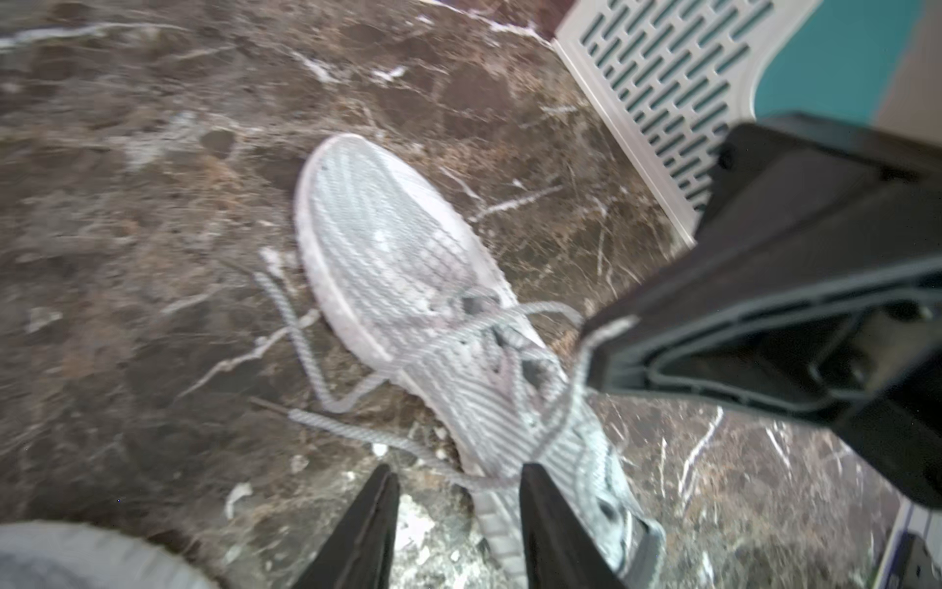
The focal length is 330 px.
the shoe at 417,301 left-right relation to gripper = left
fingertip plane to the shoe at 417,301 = 7.1 centimeters
